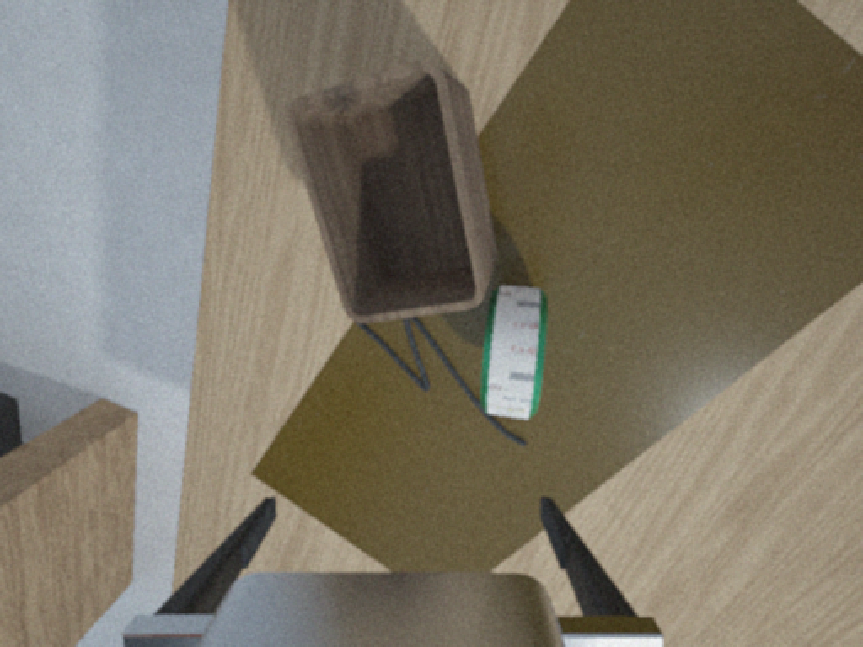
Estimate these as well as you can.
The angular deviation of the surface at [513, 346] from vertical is 61 deg.
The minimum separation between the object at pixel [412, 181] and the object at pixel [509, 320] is 0.8cm.
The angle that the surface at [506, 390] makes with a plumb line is 82 deg.
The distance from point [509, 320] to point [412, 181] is 12.3cm.
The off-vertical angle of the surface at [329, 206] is 1 deg.
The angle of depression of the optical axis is 65 deg.
